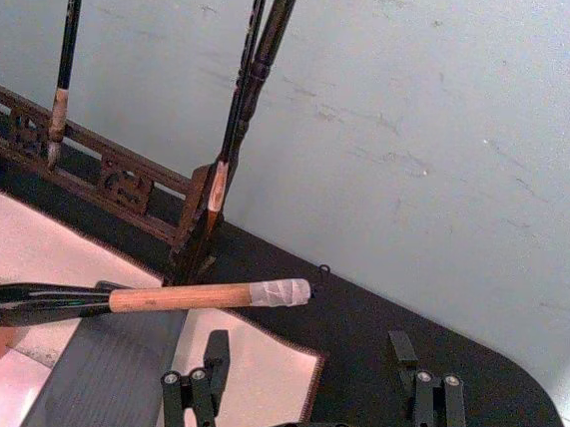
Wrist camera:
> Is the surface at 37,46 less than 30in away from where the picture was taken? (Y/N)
Y
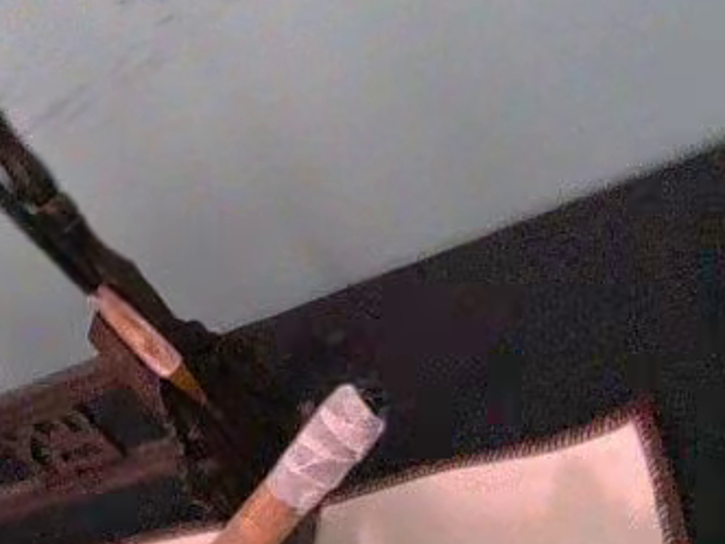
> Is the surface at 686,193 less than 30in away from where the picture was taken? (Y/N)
Y
